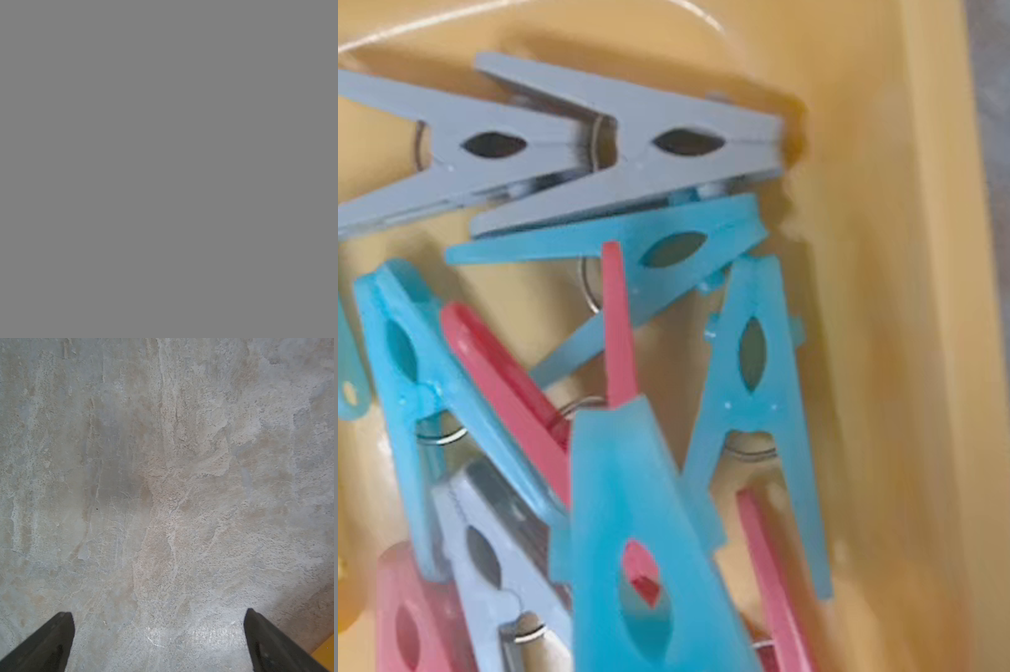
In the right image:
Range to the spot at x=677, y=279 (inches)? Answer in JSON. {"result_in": 6}
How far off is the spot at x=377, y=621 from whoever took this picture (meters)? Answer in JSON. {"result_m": 0.16}
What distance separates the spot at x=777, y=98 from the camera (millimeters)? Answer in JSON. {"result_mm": 145}
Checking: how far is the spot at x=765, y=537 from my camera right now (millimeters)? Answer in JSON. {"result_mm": 151}
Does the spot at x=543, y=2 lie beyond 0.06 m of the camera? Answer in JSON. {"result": true}
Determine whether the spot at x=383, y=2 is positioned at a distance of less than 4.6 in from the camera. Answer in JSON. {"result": false}
